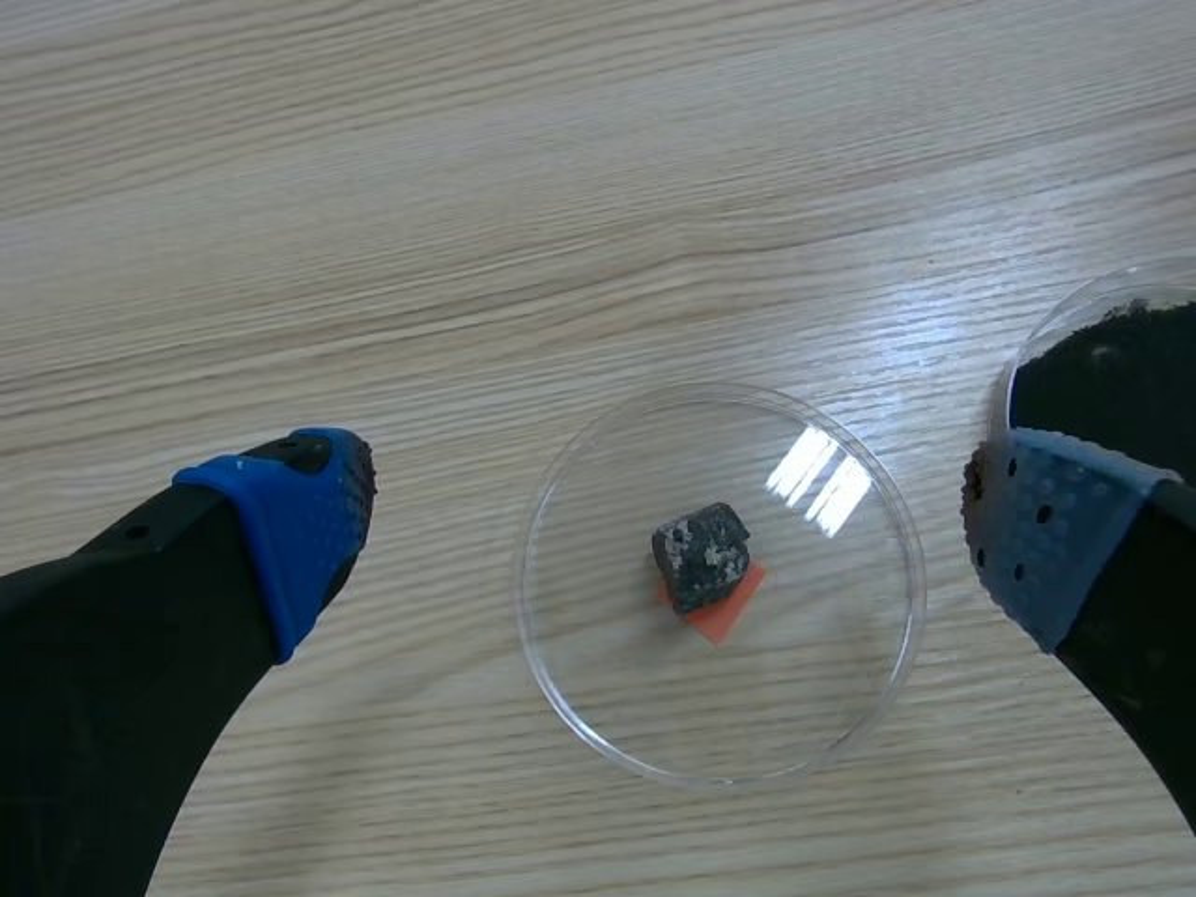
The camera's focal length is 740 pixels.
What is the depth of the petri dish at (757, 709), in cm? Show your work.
True span ≈ 9.7 cm
Opposite edges: (514, 586), (924, 586)
Span in the image = 924 − 514 = 410 px
Distance from the camera = focal length × true span ÷ span in the image = 740 × 9.7 ÷ 410 = 17.5 cm
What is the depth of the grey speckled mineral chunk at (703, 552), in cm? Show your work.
True span ≈ 2.0 cm
Opposite edges: (690, 514), (720, 599)
Span in the image = √((720 − 690)² + (599 − 514)²) = 90 px
Distance from the camera = focal length × true span ÷ span in the image = 740 × 2.0 ÷ 90 = 16.4 cm
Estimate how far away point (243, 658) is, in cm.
8.8
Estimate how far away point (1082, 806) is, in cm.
15.2
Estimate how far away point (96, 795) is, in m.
0.066
